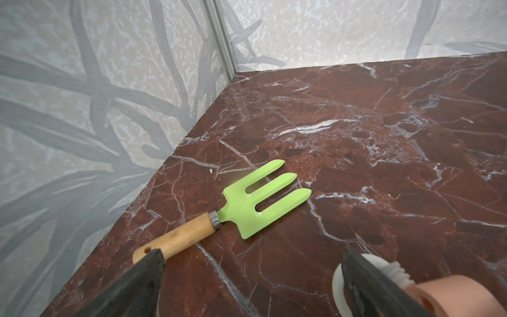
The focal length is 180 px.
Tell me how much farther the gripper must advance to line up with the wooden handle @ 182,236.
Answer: Approx. 65 millimeters.
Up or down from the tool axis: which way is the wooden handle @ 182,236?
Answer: It's down in the gripper's frame.
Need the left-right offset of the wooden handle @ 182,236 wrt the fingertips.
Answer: That's 71 millimeters to the left.
